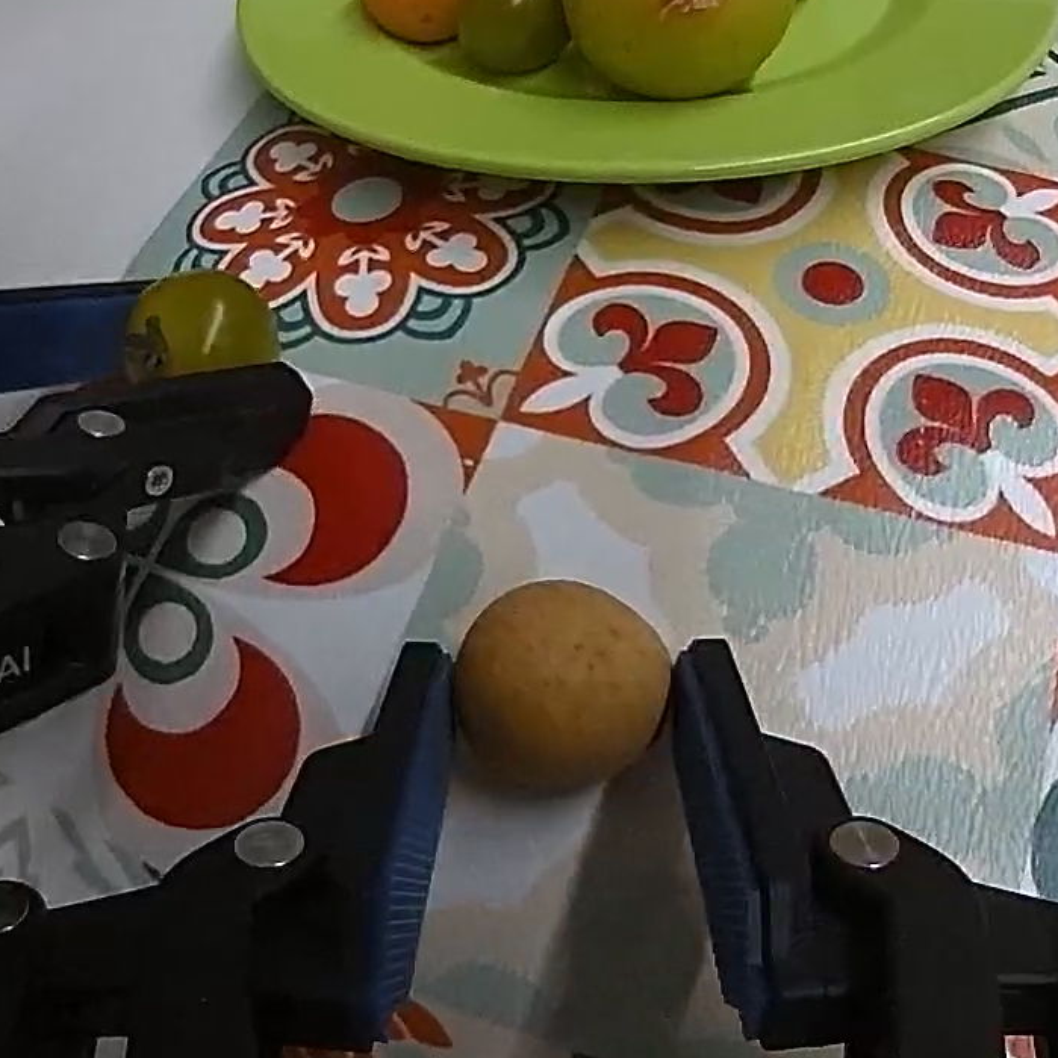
The small brown round fruit @ x=562, y=684 sits, compared with the small green tomato @ x=199, y=321, to the right in the photo.
In image terms, the vertical direction the green plate @ x=925, y=44 must move to reach the small brown round fruit @ x=562, y=684 is down.
In the frame, the green plate @ x=925, y=44 relative to the small brown round fruit @ x=562, y=684 is on the right.
In distance from the camera, the green plate @ x=925, y=44 compared with the small brown round fruit @ x=562, y=684 is farther.
In this shot, the vertical image direction of the green plate @ x=925, y=44 with respect to the small green tomato @ x=199, y=321 is up.
